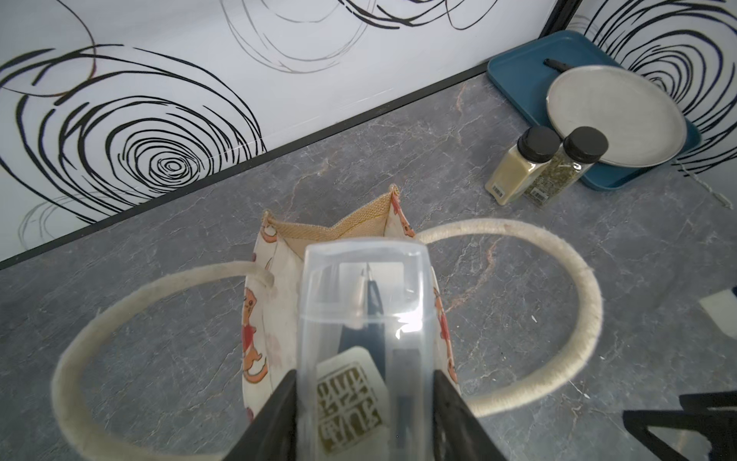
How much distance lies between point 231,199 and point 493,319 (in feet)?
1.364

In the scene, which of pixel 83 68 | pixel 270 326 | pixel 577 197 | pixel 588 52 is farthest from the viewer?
pixel 588 52

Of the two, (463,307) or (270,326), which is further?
(463,307)

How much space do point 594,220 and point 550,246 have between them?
322 millimetres

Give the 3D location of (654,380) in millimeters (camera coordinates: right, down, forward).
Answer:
(337, 161, 300)

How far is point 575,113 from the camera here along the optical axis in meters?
0.433

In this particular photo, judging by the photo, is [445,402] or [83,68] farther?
[83,68]

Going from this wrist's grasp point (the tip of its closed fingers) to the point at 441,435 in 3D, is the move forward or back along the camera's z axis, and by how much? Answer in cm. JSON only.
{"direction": "back", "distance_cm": 1.7}

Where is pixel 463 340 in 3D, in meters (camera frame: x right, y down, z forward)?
(0.121, 0.126, 0.323)

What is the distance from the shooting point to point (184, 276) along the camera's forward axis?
0.160 m

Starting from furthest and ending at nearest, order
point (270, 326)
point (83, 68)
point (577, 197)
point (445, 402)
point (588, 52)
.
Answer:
point (588, 52)
point (577, 197)
point (83, 68)
point (270, 326)
point (445, 402)

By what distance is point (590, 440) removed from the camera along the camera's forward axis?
0.282 meters

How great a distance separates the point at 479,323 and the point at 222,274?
0.298 metres

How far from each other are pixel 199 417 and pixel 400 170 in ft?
1.332

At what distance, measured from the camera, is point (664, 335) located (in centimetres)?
31.8

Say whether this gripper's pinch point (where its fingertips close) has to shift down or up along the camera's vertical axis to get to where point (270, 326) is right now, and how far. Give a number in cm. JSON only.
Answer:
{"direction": "down", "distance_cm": 2.7}

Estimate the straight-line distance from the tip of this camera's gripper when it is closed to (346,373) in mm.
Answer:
20

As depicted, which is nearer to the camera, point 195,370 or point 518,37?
point 195,370

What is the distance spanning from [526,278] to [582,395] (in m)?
0.133

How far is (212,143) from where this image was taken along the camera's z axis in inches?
16.53

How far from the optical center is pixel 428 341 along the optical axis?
0.282 ft

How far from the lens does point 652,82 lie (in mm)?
433

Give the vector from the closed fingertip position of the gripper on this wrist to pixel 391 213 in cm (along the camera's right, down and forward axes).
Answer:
(2.4, -6.7, 15.2)

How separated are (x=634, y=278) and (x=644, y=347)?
0.272ft

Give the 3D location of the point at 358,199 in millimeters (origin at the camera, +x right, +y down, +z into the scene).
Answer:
(-13, -49, 403)

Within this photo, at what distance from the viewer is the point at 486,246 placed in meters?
0.368

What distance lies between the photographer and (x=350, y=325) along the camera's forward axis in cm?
8.3
